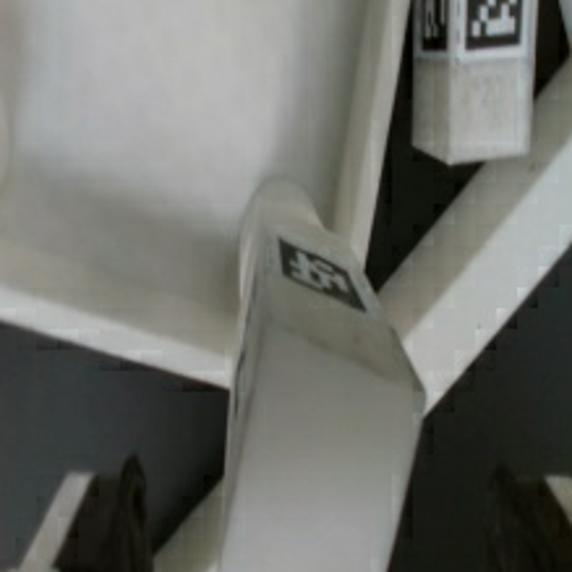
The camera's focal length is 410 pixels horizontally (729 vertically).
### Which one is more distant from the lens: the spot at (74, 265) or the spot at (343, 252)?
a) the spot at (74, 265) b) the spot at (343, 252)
a

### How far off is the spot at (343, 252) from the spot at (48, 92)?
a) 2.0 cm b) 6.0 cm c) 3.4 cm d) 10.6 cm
d

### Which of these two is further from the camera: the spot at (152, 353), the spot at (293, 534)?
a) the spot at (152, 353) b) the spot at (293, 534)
a

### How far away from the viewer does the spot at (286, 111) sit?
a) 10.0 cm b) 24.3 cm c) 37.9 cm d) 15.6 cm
d

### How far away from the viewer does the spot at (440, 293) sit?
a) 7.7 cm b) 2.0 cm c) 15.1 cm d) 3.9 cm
c

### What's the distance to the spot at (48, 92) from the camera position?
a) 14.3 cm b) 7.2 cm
a

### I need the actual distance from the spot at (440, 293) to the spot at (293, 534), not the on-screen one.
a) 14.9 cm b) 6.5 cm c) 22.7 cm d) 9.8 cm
d

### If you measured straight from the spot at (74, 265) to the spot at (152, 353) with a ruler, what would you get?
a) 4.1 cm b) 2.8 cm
a

